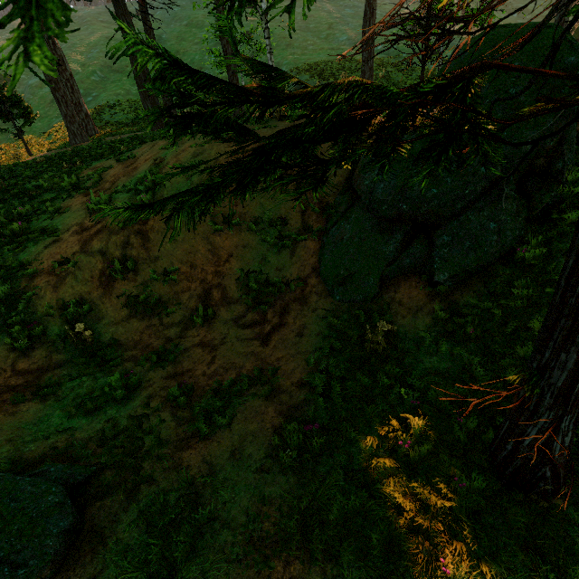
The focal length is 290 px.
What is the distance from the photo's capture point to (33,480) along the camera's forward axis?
339 cm

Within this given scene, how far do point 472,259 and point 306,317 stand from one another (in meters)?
3.48

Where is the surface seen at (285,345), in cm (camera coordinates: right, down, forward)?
(-8, 116, 604)

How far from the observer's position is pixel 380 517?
317cm

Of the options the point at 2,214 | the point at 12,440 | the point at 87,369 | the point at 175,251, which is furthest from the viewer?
the point at 2,214

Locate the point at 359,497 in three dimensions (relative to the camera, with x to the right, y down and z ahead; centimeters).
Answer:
(80, 238, 332)

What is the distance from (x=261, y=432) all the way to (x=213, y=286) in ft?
13.8

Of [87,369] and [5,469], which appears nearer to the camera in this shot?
[5,469]

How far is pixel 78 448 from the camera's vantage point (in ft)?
14.2

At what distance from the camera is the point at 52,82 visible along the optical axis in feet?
57.1

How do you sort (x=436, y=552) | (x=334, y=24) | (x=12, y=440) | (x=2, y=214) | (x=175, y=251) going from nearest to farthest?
(x=436, y=552)
(x=12, y=440)
(x=175, y=251)
(x=2, y=214)
(x=334, y=24)

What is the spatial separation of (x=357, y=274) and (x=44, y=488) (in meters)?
5.92

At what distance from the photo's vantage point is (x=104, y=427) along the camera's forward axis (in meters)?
4.62

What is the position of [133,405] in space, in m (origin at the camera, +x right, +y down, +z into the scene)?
(-2.72, 2.03, 5.05)

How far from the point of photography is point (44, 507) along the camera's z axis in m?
3.21

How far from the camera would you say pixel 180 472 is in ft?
12.7

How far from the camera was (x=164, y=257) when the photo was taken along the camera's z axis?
24.9ft

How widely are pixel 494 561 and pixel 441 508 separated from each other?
55cm

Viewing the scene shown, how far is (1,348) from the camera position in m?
6.37

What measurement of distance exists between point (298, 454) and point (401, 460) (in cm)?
133

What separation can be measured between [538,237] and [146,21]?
889 inches

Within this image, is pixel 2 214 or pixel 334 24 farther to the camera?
pixel 334 24
